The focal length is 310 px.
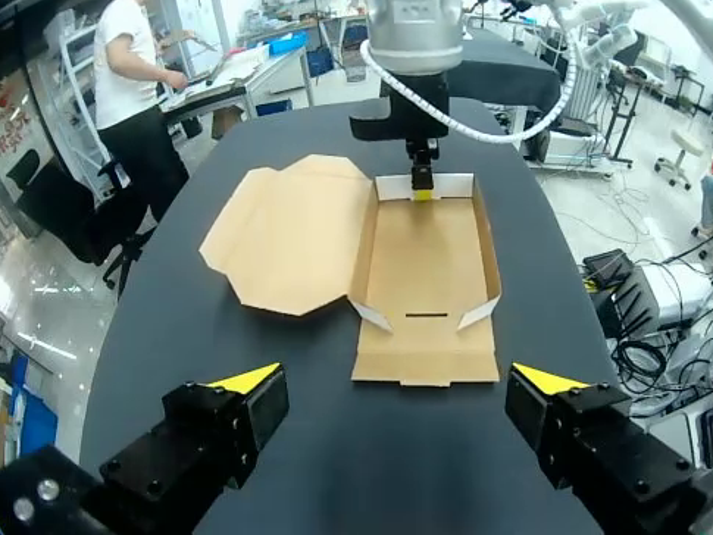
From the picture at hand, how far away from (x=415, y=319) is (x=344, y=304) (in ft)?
0.268

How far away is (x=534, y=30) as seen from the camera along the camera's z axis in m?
2.305

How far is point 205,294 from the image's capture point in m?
0.395

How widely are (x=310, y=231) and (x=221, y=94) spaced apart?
1.226 metres

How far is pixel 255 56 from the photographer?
1375mm

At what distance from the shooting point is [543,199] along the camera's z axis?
410 millimetres

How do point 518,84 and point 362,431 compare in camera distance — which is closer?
point 362,431

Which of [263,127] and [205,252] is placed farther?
[263,127]

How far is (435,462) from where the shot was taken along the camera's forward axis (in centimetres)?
22.9

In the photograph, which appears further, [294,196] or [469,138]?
[469,138]

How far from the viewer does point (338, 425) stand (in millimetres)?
266

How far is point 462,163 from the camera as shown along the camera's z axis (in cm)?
49.0

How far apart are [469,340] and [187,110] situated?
1.561 metres

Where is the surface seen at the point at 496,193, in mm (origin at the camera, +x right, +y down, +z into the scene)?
(212, -115, 430)

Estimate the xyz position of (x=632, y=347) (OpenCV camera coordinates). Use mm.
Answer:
(991, 304, 761)

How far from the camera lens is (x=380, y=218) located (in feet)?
1.411

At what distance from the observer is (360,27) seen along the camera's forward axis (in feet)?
10.301

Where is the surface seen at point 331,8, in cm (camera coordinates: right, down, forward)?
(-48.5, -353.5, 312.5)

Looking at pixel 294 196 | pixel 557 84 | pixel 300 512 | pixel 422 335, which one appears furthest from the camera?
pixel 557 84

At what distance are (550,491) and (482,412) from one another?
10.9 cm

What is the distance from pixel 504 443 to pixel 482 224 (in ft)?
0.863

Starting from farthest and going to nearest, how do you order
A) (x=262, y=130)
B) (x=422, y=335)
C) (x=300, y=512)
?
(x=262, y=130), (x=422, y=335), (x=300, y=512)

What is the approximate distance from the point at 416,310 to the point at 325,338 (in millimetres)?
103
